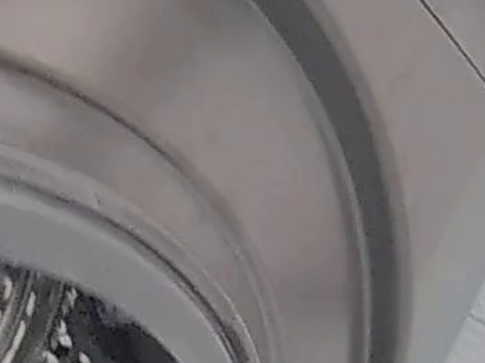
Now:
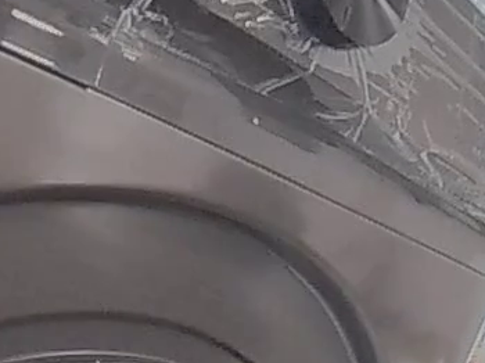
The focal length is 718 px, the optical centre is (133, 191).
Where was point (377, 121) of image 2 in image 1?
out of view
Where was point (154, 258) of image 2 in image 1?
out of view
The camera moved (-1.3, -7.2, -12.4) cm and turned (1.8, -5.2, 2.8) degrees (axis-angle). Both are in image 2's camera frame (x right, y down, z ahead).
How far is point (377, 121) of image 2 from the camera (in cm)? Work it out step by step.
Match in image 1: out of view, so can't triangulate
Estimated depth: about 29.1 cm
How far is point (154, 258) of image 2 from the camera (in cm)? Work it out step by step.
Match in image 1: out of view, so can't triangulate
Estimated depth: about 27.1 cm
